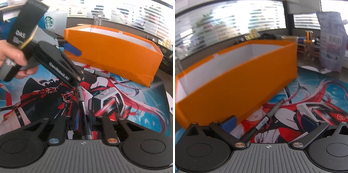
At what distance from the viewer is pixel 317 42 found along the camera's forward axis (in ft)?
1.381

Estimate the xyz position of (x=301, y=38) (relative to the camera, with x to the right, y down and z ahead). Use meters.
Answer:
(0.210, -0.264, 0.466)

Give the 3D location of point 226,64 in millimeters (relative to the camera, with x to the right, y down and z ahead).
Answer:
(-119, -73, 316)

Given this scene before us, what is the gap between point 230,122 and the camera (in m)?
0.119

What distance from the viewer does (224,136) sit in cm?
6.7

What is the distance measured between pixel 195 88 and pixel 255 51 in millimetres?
244

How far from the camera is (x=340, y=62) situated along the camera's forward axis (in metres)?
0.244

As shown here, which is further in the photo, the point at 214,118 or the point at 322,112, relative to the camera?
the point at 322,112

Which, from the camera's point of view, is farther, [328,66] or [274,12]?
[274,12]

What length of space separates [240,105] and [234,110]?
13 mm

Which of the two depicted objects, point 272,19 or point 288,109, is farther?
point 272,19

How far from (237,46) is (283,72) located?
0.200m

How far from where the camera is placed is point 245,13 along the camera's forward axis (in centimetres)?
40.3

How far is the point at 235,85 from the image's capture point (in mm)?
142

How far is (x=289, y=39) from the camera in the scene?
371 millimetres

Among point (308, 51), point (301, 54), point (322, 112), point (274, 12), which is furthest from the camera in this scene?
point (274, 12)

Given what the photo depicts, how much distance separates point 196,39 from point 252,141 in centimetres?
43.8

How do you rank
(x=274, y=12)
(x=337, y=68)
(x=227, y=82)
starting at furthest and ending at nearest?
(x=274, y=12) → (x=337, y=68) → (x=227, y=82)

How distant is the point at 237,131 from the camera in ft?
0.536

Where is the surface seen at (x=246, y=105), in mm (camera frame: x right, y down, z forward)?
(-27, 33, 171)

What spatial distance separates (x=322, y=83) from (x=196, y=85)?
37.0 centimetres

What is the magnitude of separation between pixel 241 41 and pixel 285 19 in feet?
1.263

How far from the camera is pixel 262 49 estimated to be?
1.068 ft
